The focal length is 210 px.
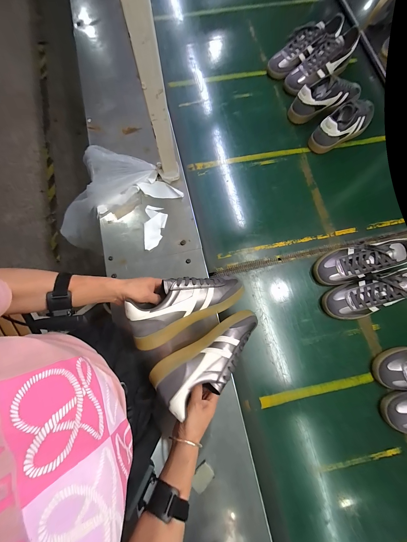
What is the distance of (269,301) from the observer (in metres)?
0.593

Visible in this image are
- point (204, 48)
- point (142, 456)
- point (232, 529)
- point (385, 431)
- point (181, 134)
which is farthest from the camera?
point (204, 48)

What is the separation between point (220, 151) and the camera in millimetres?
714

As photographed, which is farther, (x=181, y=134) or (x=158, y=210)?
(x=181, y=134)

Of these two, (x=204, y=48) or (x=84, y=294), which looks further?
(x=204, y=48)

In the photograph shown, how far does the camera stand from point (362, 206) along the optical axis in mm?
987

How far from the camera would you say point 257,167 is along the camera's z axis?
699 mm

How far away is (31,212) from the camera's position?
1.409 meters

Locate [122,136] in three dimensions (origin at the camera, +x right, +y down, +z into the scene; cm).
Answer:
(-26.4, -44.1, 69.1)

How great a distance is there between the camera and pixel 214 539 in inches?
18.08

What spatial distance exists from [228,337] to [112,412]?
0.243m

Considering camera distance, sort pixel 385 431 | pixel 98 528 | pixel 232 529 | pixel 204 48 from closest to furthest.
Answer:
pixel 98 528, pixel 232 529, pixel 385 431, pixel 204 48

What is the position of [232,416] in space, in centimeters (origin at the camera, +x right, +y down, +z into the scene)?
(6.7, 34.3, 49.4)

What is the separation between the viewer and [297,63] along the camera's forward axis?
76.6cm

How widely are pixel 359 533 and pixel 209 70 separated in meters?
1.484

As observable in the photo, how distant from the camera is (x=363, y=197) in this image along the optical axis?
3.186ft

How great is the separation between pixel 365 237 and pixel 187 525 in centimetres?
86.5

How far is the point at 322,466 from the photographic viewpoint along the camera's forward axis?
0.504 metres

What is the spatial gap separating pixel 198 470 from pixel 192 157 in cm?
85.0

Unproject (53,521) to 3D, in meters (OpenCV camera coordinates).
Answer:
(-0.120, 0.200, 0.168)

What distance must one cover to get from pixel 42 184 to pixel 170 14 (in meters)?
1.222

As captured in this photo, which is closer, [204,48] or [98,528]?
[98,528]

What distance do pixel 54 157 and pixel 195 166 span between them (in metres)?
1.397
